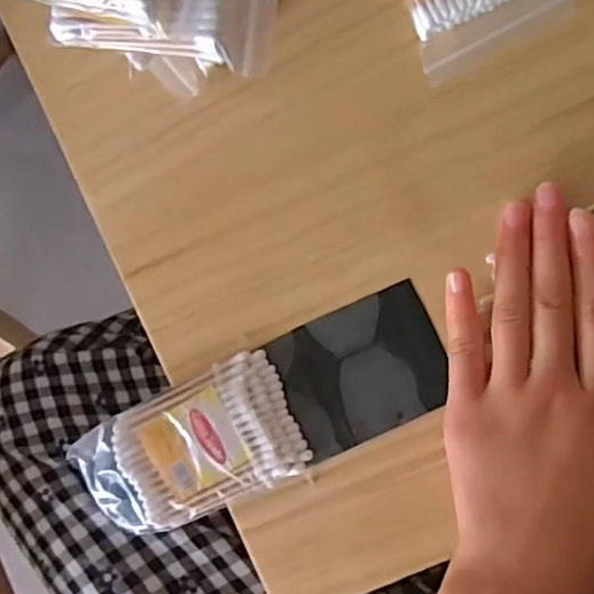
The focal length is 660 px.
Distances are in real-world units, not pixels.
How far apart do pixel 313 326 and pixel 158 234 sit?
9.0 centimetres

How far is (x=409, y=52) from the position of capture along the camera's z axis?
294mm

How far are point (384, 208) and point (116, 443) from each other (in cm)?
16.9

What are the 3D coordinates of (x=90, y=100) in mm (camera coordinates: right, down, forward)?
(-100, -97, 335)

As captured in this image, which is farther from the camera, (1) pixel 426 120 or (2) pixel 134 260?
(2) pixel 134 260

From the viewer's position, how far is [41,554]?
38.7cm

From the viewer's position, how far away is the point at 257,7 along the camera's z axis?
0.879ft

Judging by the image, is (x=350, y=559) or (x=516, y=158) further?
(x=350, y=559)

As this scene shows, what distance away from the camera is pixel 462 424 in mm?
279

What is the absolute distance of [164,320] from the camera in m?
0.336

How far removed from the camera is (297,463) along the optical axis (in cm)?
31.8

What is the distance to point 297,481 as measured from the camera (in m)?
0.320

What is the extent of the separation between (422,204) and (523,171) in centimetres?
4.7

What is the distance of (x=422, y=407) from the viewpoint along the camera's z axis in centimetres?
30.4

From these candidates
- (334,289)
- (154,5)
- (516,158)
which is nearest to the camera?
(154,5)

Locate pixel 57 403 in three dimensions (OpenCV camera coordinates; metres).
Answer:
(-0.139, 0.062, 0.409)

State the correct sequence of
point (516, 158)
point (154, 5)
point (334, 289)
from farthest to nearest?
point (334, 289) > point (516, 158) > point (154, 5)

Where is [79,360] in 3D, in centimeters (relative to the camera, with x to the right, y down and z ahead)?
(-12.9, 3.8, 41.7)

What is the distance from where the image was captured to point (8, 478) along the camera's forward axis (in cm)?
39.8

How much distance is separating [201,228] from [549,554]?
0.212m

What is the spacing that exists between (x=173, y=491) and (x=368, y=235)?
0.151 m

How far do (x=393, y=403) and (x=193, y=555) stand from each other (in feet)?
0.475
